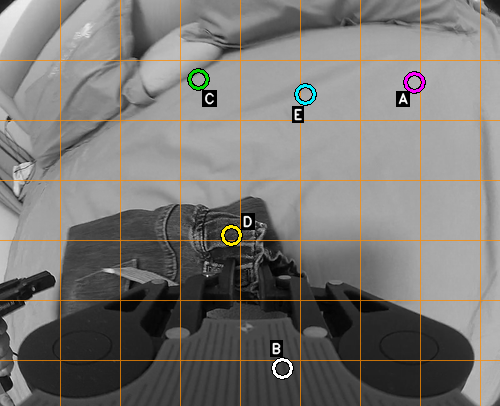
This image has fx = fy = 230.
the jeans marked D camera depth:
136mm.
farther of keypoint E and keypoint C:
Keypoint C.
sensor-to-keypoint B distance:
43mm.
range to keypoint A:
193mm.
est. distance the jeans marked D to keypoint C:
345mm.
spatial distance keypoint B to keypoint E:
268mm.
